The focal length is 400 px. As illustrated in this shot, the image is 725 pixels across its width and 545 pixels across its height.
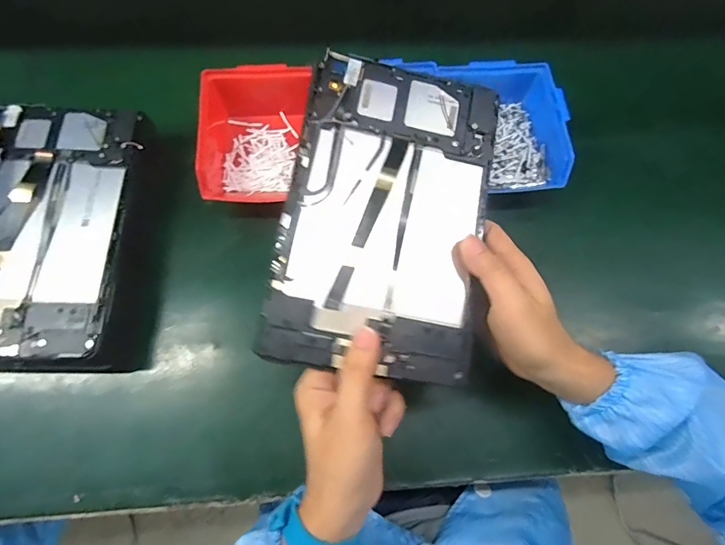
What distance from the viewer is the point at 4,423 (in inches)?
14.42

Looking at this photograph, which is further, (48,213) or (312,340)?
(48,213)

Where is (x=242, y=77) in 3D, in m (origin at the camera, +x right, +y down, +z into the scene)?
(-0.122, -0.201, 0.412)

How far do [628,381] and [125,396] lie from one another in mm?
425

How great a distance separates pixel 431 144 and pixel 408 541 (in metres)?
0.389

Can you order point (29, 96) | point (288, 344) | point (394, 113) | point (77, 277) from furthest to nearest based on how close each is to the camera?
point (29, 96) → point (77, 277) → point (394, 113) → point (288, 344)

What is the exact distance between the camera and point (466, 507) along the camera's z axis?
0.438 meters

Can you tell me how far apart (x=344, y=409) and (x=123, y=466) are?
229 millimetres

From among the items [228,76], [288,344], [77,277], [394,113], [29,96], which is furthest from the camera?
[29,96]

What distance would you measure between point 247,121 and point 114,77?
0.681ft

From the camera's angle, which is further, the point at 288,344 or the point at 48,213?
the point at 48,213

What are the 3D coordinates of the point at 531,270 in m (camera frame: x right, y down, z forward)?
(0.128, -0.001, 0.295)

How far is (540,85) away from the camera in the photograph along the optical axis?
0.420 m

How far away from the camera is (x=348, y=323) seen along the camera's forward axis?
11.25 inches

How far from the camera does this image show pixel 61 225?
0.358m

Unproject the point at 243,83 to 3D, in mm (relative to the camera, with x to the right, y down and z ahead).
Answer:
(-124, -198, 420)

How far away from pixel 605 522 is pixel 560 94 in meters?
1.072

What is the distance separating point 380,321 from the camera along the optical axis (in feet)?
0.940

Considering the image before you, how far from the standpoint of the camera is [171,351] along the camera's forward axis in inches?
14.99

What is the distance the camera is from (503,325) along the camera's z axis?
286mm

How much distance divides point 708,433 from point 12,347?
534mm

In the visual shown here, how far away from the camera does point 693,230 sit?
1.180 meters

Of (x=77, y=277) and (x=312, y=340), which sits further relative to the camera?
(x=77, y=277)
